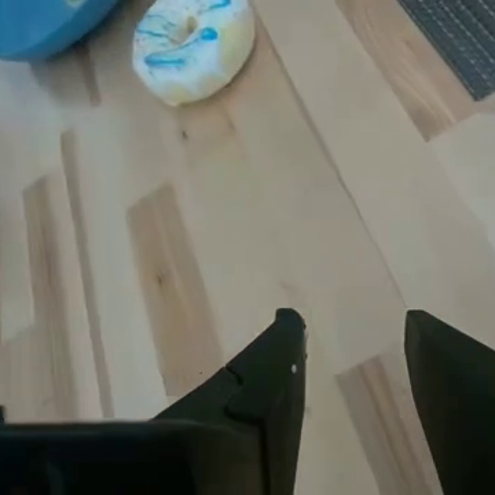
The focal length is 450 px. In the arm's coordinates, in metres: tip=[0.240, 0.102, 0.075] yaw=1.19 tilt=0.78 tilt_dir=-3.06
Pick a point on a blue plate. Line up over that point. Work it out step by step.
Blue plate: pixel (24, 29)
Spot straight below the gripper: (424, 355)
Offset right in the image ≈ -0.326 m
Offset up in the image ≈ 0.290 m
Image right, in the arm's axes = (cos(yaw), sin(yaw)) = (cos(1.19), sin(1.19)) = (0.372, 0.928)
Image up, in the arm's axes = (-sin(yaw), cos(yaw)) = (-0.928, 0.372)
Move = offset right · image right + offset up · image up = -0.326 · (0.372, 0.928) + 0.290 · (-0.928, 0.372) = (-0.390, -0.195) m
New position = tip + move = (0.240, 0.102) + (-0.390, -0.195) = (-0.150, -0.093) m
Length of the move = √((-0.390)² + (-0.195)²) = 0.436 m
Lined up before the move (within 0.02 m)? 0.436 ≥ 0.02, so no
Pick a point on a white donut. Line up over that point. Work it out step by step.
White donut: pixel (194, 33)
Spot straight below the gripper: (424, 355)
Offset right in the image ≈ -0.114 m
Offset up in the image ≈ 0.185 m
Image right, in the arm's axes = (cos(yaw), sin(yaw)) = (cos(1.19), sin(1.19)) = (0.372, 0.928)
Image up, in the arm's axes = (-sin(yaw), cos(yaw)) = (-0.928, 0.372)
Move = offset right · image right + offset up · image up = -0.114 · (0.372, 0.928) + 0.185 · (-0.928, 0.372) = (-0.214, -0.037) m
New position = tip + move = (0.240, 0.102) + (-0.214, -0.037) = (0.026, 0.065) m
Length of the move = √((-0.214)² + (-0.037)²) = 0.217 m
Lined up before the move (within 0.02 m)? 0.217 ≥ 0.02, so no
